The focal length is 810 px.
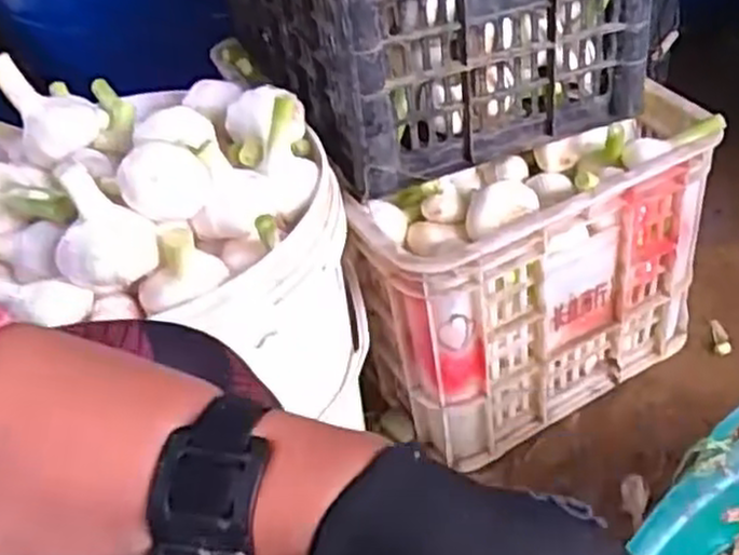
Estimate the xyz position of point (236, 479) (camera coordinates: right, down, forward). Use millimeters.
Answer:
(-44, 69, 294)

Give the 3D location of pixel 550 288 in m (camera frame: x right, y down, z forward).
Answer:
(0.170, 0.011, 0.743)

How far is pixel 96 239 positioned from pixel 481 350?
351 millimetres

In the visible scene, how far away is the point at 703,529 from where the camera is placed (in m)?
0.593

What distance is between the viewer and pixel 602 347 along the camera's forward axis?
83.2 cm

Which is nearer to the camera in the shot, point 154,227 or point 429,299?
point 154,227

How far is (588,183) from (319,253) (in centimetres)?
24.9

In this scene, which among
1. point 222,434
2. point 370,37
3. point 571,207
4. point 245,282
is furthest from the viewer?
point 571,207

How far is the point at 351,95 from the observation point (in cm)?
64.8

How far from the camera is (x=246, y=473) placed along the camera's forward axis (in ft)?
0.968

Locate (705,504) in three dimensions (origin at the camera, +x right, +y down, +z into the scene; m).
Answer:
(0.249, 0.169, 0.582)

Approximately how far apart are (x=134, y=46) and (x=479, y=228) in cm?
58.2

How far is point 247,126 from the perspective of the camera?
0.655 metres

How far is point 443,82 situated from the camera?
2.183 feet

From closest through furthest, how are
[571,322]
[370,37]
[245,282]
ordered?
1. [245,282]
2. [370,37]
3. [571,322]

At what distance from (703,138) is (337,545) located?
1.910ft

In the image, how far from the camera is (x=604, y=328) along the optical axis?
808 mm

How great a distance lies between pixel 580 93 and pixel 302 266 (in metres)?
0.331

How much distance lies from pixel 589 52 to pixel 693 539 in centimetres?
42.2

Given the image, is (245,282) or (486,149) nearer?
(245,282)

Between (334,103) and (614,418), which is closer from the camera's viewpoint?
(334,103)

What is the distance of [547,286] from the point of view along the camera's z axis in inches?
29.02

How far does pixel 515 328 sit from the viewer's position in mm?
744
